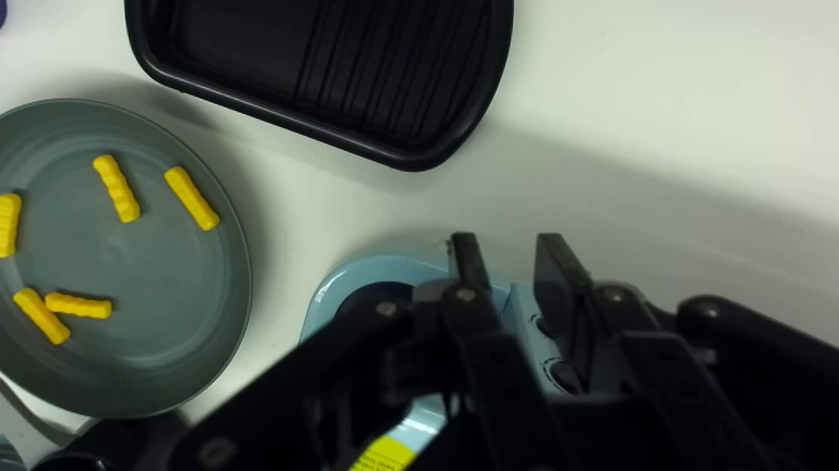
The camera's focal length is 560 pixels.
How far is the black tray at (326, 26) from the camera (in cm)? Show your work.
Real size ≈ 25.5 cm
Edge pixels: (133, 47), (508, 47)
Apparent size = 508 - 133 = 375 px
Depth = focal length × real size / apparent size = 560 × 25.5 / 375 = 38.1 cm
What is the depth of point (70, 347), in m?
0.461
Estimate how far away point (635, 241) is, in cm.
40.1
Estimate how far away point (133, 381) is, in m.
0.456
